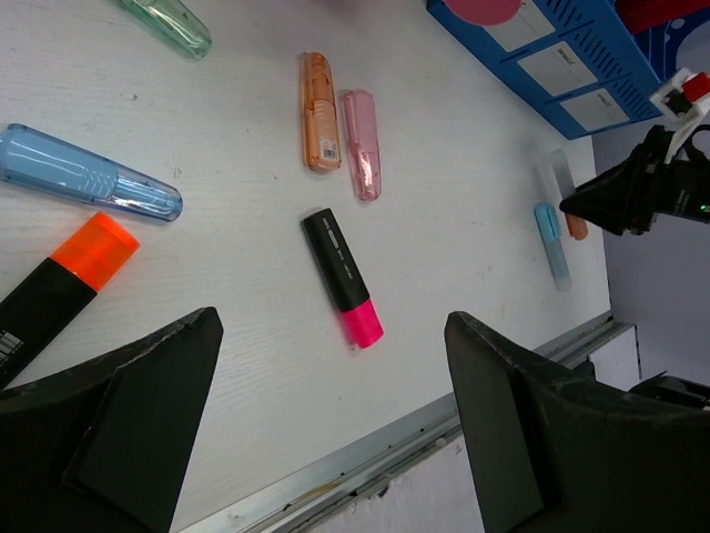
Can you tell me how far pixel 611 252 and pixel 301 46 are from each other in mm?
654

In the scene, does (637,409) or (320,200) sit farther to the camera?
(320,200)

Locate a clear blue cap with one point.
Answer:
(90,172)

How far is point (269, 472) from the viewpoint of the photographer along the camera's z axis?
28.2 cm

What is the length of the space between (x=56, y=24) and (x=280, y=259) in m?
0.172

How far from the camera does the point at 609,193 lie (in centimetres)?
46.8

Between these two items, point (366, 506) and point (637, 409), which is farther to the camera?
point (366, 506)

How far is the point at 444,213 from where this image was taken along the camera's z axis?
414 millimetres

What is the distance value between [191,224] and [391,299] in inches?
6.83

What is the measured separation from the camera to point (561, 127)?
1.852 feet

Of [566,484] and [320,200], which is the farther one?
[320,200]

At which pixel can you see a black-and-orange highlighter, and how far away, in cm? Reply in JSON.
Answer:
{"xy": [61, 290], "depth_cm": 19.9}

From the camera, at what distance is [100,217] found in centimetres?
21.4

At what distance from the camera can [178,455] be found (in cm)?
11.5

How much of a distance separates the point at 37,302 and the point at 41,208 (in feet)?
0.156

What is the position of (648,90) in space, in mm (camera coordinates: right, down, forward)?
(327, -195, 466)

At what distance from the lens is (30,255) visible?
0.674 ft

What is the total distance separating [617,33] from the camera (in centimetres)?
39.5

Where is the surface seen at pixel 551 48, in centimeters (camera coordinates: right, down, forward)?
(20.2, -21.9, 42.4)
